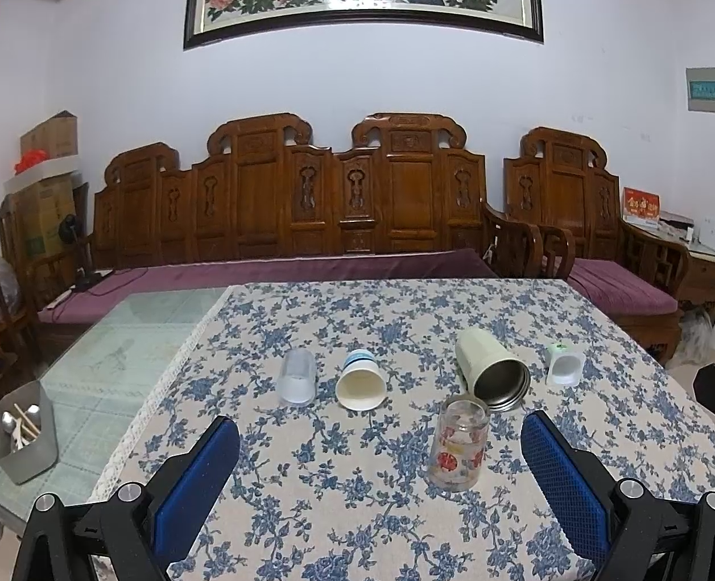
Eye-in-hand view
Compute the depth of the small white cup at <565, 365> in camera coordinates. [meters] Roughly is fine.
0.50 m

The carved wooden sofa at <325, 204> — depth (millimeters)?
1562 mm

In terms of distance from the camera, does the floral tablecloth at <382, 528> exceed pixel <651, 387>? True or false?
false

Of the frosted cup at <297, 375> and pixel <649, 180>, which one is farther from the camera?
pixel <649, 180>

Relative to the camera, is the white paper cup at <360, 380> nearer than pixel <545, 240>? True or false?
true

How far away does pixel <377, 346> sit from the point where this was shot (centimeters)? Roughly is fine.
65 cm

